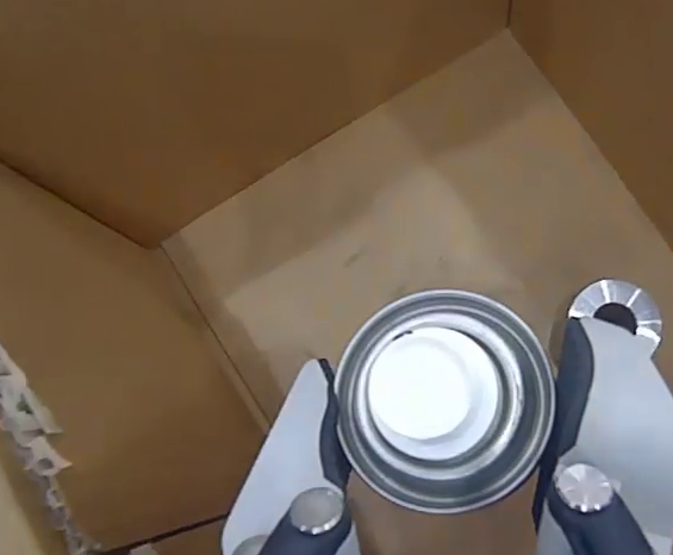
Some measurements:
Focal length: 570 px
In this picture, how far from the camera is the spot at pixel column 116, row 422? 7.1 in.
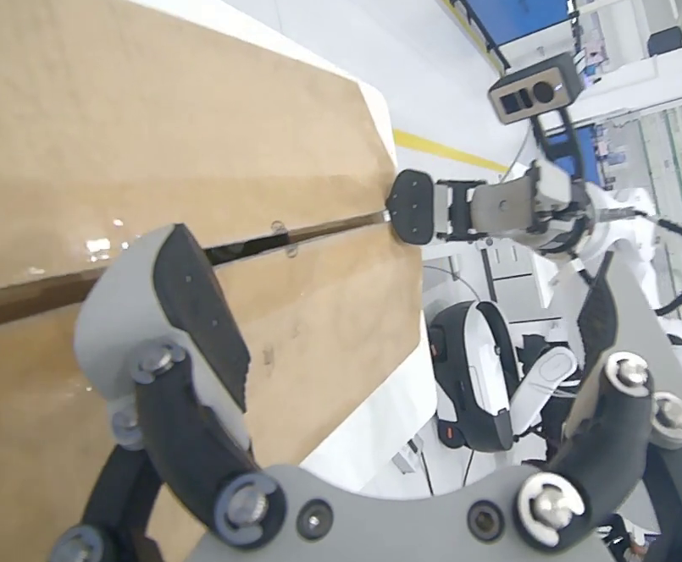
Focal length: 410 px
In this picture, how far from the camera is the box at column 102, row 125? 6.4 in.
